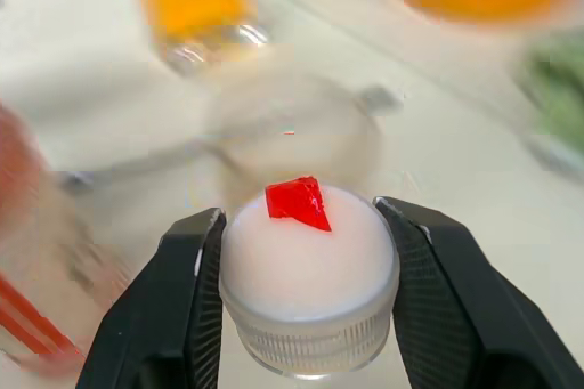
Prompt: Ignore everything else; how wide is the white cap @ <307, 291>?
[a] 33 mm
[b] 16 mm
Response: [a] 33 mm

